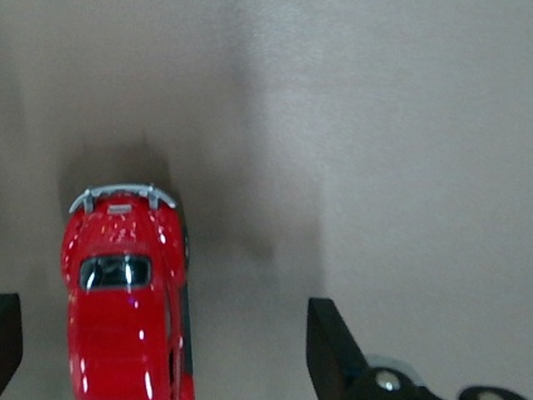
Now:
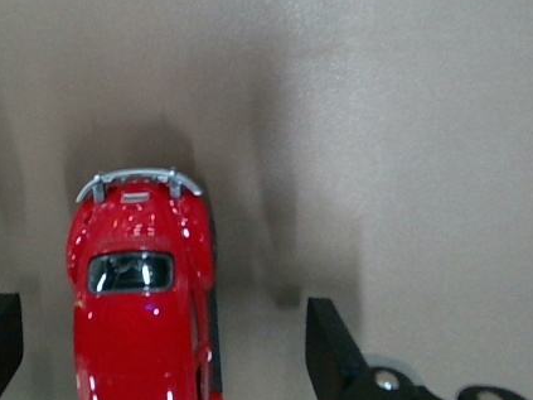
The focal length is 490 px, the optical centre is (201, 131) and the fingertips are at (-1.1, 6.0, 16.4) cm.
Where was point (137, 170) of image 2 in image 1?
[122, 186]
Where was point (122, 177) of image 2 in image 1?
[109, 191]
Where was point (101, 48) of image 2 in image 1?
[91, 74]
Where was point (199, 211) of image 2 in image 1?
[173, 220]
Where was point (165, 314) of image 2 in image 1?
[144, 307]
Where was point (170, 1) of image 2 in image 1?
[152, 25]
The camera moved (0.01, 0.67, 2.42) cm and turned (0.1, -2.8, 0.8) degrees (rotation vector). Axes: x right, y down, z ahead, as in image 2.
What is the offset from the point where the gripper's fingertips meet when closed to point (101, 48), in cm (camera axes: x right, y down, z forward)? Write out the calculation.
Same point in image 1: (91, 74)
Lens distortion: small
With the camera's turn undone = (91, 74) rotated by (-0.1, 2.8, -0.8) degrees = (115, 77)
Disparity in y = 77 − 48 = 29 px
Pixels from centre = 77 − 131 = -54 px
Depth = (focal length × move down − pixels from centre × move ahead) / disparity = (490 × 0.67 − (-54) × 2.42) / 29 = (328.3 − (-130.68)) / 29 = 458.98 / 29 = 15.8 cm
Right of the camera = (x − centre x) × depth / focal length = (101 − 201) × 15.8 / 490 = -3.2 cm
Down from the camera = (y − centre y) × depth / focal length = (48 − 131) × 15.8 / 490 = -2.7 cm
Offset = (right, down, depth) − fingertips = (-3.2, -2.7, 15.8) − (-1.1, 6.0, 16.4) = (-2.1, -8.7, -0.6) cm
If I closed now, would that point be between the fingertips? no
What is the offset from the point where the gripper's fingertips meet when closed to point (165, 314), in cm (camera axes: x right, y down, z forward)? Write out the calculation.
Same point in image 1: (144, 307)
Lens distortion: small
With the camera's turn undone = (144, 307) rotated by (-0.1, 2.8, -0.8) degrees = (171, 308)
Disparity in x = 171 − 165 = 6 px, too small to triangulate
Depth by eye ≈ 12.6 cm
Right of the camera = (x − centre x) × depth / focal length = (165 − 201) × 12.6 / 490 = -0.9 cm
Down from the camera = (y − centre y) × depth / focal length = (314 − 131) × 12.6 / 490 = 4.7 cm
Offset = (right, down, depth) − fingertips = (-0.9, 4.7, 12.6) − (-1.1, 6.0, 16.4) = (0.2, -1.3, -3.8) cm
If I closed now, would that point be between the fingertips? maybe
